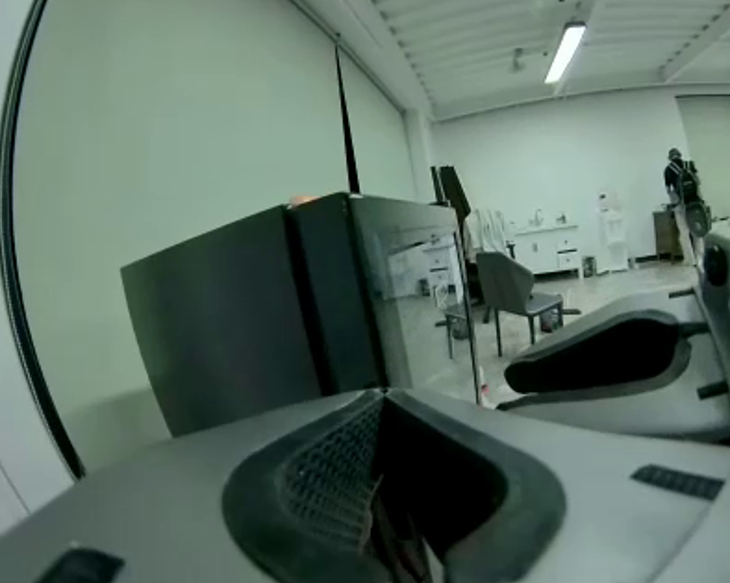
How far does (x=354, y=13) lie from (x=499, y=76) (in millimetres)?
2599

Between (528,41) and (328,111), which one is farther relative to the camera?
(528,41)

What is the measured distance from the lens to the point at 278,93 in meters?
1.191

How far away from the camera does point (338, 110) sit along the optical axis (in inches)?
69.00

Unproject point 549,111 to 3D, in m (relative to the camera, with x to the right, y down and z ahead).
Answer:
(2.912, -2.782, 3.328)

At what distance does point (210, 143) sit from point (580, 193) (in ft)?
15.407

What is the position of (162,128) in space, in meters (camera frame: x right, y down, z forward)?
(-0.636, -0.478, 0.673)

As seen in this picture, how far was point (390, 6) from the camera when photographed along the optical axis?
168.5 cm

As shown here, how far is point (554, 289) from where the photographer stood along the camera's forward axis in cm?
324.6

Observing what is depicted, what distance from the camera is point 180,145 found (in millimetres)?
742

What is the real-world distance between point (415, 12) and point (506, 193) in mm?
2930

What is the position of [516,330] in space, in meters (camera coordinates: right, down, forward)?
(1.386, 0.388, 2.396)

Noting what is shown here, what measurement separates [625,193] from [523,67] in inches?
102.63

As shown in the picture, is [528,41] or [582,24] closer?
[582,24]

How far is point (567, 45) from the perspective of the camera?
5.473ft

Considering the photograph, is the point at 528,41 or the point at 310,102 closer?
the point at 310,102

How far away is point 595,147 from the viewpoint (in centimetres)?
314.8

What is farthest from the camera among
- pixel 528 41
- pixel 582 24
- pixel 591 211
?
pixel 591 211

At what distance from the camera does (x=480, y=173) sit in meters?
3.951

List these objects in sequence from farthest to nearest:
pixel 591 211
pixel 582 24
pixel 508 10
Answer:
1. pixel 591 211
2. pixel 508 10
3. pixel 582 24

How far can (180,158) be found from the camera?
747 millimetres

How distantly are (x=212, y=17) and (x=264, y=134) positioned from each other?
1.882 ft

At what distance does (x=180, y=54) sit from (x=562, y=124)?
4890mm
